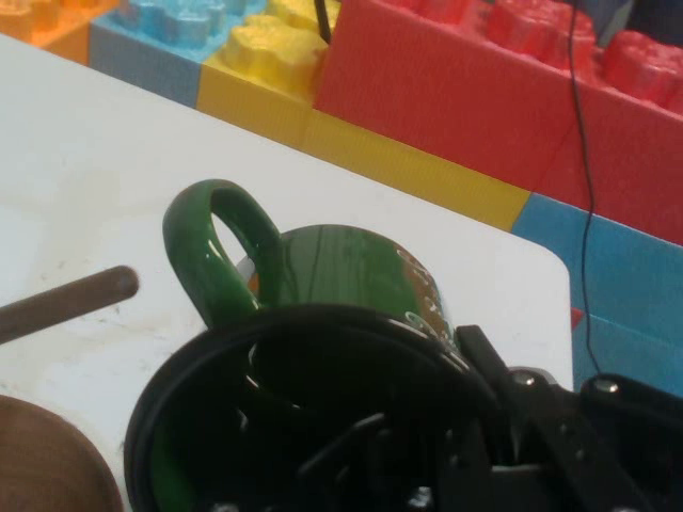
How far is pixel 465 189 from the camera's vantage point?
0.811 m

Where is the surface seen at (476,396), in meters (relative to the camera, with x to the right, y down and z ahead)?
(0.028, 0.029, 0.133)

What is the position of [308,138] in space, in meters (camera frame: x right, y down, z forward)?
(-0.042, -0.149, 0.818)

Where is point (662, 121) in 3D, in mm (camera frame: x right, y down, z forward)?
(353, -149, 720)

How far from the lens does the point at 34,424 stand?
29.1 cm

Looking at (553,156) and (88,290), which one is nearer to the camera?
(88,290)

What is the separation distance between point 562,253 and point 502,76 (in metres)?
0.253

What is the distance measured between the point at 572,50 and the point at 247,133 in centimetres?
39.2

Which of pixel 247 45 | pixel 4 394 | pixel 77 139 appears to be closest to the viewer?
pixel 4 394

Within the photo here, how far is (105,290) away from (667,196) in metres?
0.753

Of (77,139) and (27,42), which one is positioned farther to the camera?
(27,42)

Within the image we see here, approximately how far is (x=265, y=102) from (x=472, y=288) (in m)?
0.442

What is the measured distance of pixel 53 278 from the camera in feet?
1.243

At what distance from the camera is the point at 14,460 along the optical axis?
280 millimetres

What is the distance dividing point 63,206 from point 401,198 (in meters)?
0.257

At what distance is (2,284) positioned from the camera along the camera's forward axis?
0.367m

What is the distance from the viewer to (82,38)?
2.623 feet

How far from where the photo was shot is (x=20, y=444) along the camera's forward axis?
285 mm

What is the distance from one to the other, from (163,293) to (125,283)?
233 millimetres

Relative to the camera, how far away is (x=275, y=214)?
1.562ft

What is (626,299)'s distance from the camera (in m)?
0.859

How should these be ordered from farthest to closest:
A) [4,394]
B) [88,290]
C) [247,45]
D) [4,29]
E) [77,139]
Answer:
1. [247,45]
2. [4,29]
3. [77,139]
4. [4,394]
5. [88,290]

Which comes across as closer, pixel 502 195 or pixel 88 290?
pixel 88 290
